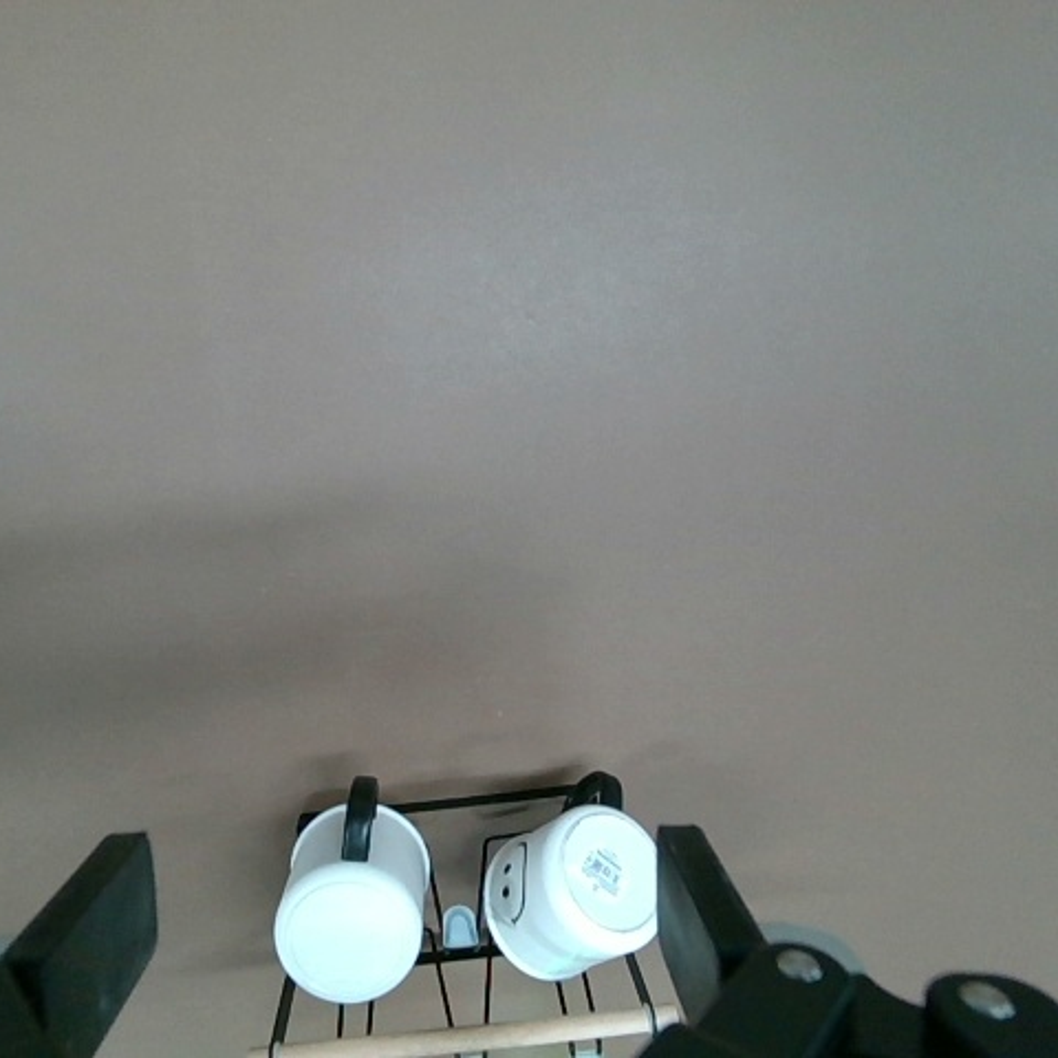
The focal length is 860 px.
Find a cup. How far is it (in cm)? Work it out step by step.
Position in the image: (349, 926)
Opposite edges: (330, 1001), (380, 805)
Apparent span = sqrt((380 - 330)**2 + (1001 - 805)**2) = 202 px
Real span ~ 11.7 cm
Depth = focal length * real span / apparent span = 860 * 11.7 / 202 = 49.8 cm
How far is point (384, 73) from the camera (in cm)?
55.2
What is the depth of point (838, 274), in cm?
58.6
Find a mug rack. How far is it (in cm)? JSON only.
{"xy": [587, 1026], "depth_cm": 48.5}
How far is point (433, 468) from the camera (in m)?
0.596
